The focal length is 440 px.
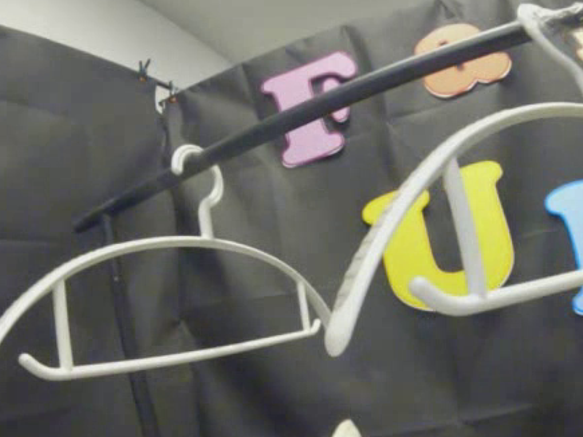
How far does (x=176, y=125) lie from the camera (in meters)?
1.32

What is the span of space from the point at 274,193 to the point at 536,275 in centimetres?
63.9

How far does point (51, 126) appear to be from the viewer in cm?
92.9

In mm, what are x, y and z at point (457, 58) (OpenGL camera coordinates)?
(120, 127, -268)

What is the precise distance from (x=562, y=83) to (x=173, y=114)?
1151 millimetres

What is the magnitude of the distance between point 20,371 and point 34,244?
0.982ft

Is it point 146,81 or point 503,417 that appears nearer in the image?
point 503,417

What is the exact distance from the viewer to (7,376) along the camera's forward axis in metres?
0.59

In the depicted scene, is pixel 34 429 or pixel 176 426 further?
pixel 176 426

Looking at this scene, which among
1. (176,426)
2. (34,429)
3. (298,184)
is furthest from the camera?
(298,184)

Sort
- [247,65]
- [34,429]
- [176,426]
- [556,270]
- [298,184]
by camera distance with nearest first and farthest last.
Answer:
[34,429] < [556,270] < [176,426] < [298,184] < [247,65]

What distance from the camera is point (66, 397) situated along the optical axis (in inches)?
26.34

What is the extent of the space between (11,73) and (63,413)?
0.93 m

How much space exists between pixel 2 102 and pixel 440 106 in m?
1.03

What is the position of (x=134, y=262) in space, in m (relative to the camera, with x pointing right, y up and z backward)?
(-0.368, -0.115, -0.955)

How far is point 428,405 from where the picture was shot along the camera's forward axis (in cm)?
71.4

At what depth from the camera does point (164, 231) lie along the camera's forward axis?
110.7cm

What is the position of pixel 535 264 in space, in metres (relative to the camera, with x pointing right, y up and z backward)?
(0.470, -0.089, -0.722)

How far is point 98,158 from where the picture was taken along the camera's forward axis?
1025mm

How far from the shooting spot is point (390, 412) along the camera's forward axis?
738 millimetres

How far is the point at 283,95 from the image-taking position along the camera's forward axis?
3.808 feet

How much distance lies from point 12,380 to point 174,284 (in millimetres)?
492
